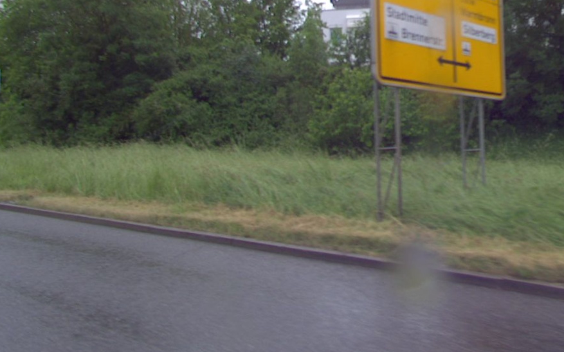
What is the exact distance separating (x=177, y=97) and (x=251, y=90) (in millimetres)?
3529

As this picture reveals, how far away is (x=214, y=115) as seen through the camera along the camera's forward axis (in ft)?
92.1

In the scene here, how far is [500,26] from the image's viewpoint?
966cm

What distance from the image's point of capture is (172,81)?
27603 mm

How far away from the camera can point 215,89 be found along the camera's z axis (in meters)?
28.3

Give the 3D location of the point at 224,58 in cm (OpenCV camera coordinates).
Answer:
(-293, -598, 3426)

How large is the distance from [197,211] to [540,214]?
5755 millimetres

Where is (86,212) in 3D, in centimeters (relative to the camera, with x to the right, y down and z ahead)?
(-329, 58, 1192)

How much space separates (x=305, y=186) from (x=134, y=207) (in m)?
3.53

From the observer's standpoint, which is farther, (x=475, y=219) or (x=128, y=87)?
(x=128, y=87)

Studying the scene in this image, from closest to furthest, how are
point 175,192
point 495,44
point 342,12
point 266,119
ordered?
1. point 495,44
2. point 175,192
3. point 266,119
4. point 342,12

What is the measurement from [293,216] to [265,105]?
18909 mm

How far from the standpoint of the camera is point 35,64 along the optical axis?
35666mm

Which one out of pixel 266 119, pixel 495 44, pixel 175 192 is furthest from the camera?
pixel 266 119

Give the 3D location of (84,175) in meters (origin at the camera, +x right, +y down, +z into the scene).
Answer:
(-4.21, -0.05, 15.03)

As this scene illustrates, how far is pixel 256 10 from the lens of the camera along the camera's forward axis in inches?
1526

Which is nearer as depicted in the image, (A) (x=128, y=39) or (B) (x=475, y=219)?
(B) (x=475, y=219)

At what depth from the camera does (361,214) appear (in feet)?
29.7

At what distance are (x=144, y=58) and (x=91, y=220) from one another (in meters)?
17.9

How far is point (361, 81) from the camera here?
2421 cm

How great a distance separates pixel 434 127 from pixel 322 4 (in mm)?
18207

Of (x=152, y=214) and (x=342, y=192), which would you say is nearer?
(x=342, y=192)

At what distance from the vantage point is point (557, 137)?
20.8 metres
